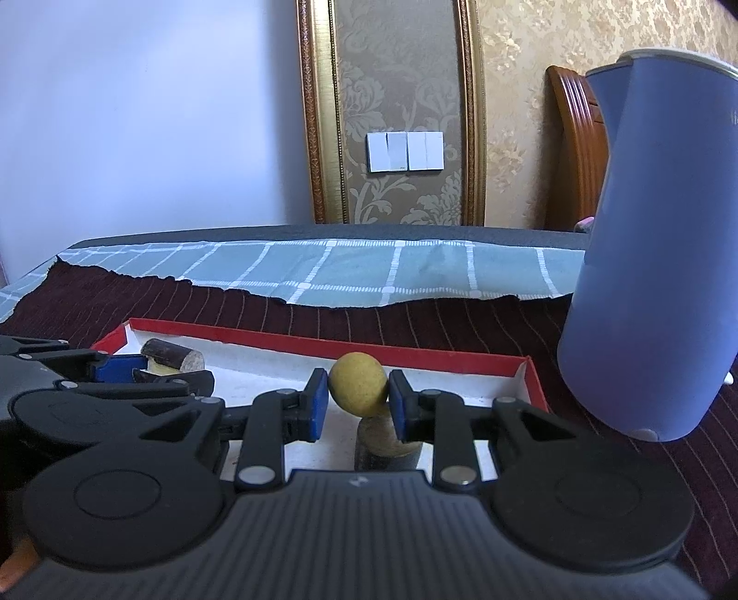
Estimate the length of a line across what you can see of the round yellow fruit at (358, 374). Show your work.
True size ≈ 2.7 cm
Endpoints: (358, 352), (358, 416)
Size in pixels = 416 − 352 = 64 px
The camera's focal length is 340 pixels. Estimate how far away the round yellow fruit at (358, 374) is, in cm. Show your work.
Distance from the camera = focal length × true size / size in pixels = 340 × 2.7 / 64 = 14.3 cm
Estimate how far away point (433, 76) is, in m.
0.649
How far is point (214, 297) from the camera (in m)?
0.353
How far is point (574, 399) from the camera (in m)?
0.197
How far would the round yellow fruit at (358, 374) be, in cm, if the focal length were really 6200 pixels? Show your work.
Distance from the camera = focal length × true size / size in pixels = 6200 × 2.7 / 64 = 261.6 cm
